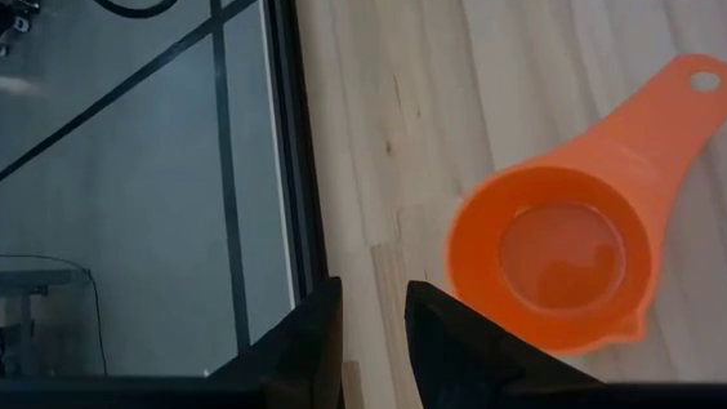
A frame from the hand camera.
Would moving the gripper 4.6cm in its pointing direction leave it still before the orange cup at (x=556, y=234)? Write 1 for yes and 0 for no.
1
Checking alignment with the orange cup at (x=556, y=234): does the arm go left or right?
Right.
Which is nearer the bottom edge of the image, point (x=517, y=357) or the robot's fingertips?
Point (x=517, y=357).
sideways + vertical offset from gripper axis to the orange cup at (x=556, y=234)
10.4cm to the right / 2.4cm down.
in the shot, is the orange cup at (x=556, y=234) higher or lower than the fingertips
Higher.
